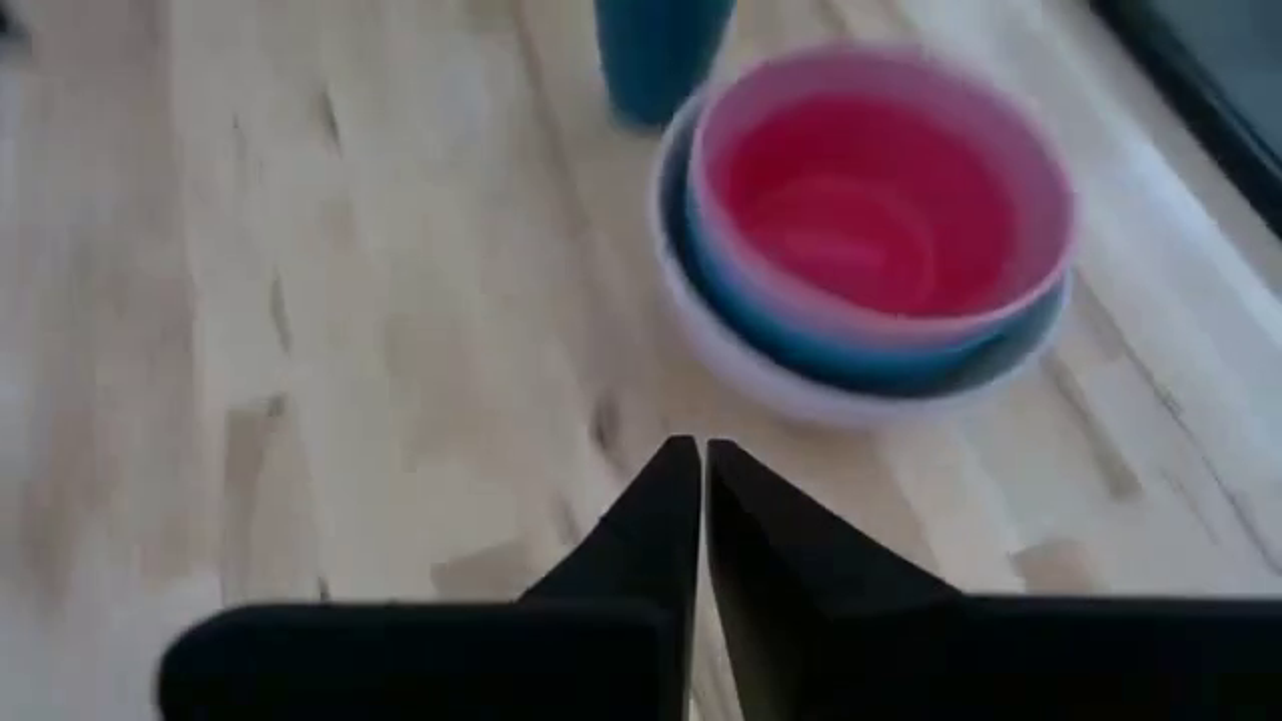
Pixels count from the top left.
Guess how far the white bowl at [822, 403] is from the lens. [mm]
252 millimeters.
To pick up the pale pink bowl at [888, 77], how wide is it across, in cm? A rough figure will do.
15 centimeters.
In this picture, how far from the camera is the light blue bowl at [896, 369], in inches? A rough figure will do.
10 inches.
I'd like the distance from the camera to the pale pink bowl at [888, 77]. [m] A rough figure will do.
0.29 meters.
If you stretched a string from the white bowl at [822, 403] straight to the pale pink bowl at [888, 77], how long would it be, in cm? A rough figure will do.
15 centimeters.
